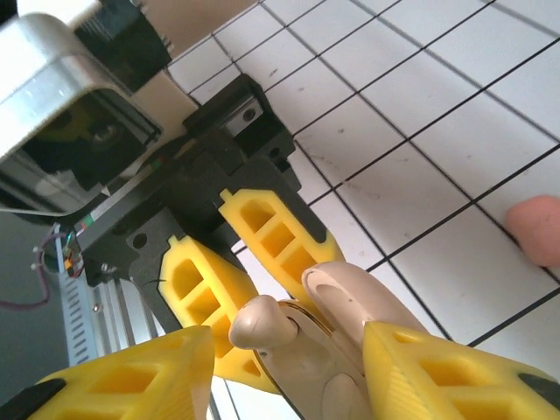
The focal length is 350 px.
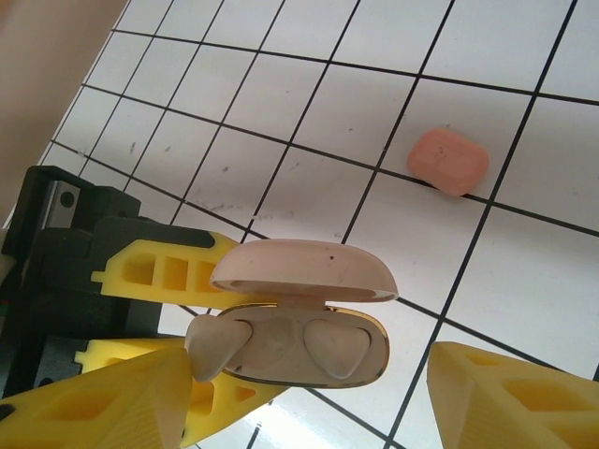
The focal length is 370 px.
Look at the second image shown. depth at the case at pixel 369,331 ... 108 millimeters.
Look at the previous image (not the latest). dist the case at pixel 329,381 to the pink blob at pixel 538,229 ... 278 millimeters.
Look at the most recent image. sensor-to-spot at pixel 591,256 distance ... 258 millimeters.
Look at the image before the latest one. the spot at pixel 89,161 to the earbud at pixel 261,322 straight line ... 61 millimeters.
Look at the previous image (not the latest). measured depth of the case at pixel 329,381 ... 99 millimeters.
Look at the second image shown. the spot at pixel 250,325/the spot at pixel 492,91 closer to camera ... The spot at pixel 250,325.
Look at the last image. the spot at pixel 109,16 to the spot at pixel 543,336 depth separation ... 345 millimeters.
